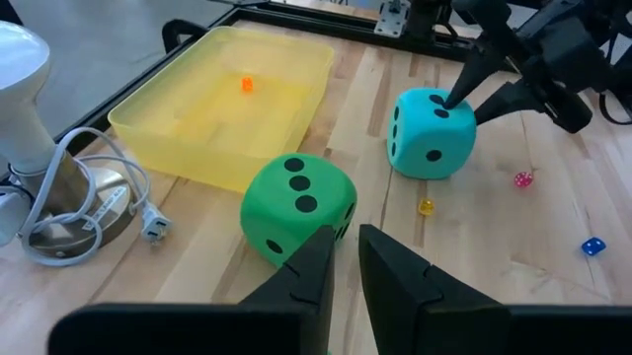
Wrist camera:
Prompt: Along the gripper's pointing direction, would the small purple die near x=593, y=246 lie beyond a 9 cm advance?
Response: Yes

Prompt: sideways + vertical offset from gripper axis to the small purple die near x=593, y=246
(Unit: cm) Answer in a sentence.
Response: Shift 26.7 cm right and 11.6 cm down.

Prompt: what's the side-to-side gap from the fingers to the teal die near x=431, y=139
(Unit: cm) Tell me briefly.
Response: Looks like 10.6 cm right.

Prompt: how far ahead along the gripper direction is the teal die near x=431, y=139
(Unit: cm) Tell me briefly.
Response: About 23.3 cm.

